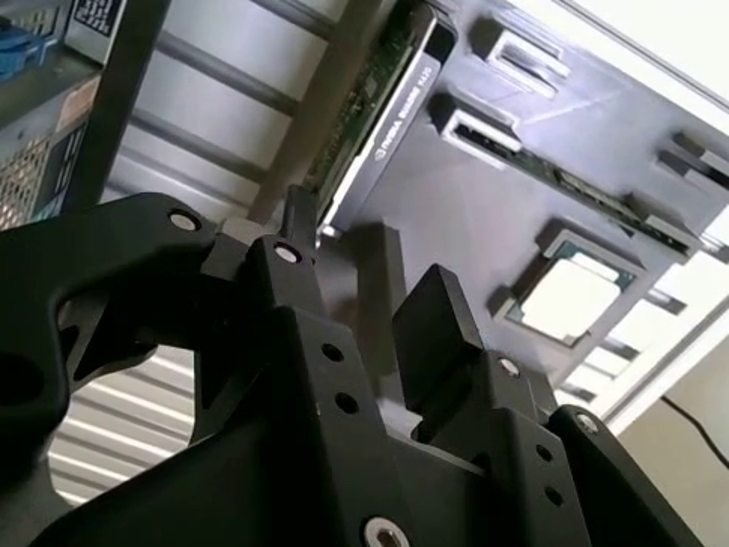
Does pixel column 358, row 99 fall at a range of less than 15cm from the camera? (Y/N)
N.
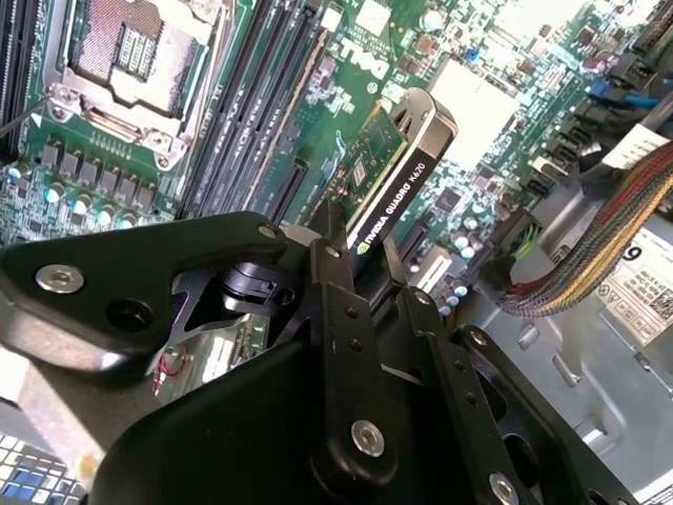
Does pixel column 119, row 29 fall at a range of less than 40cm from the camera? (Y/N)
Y.
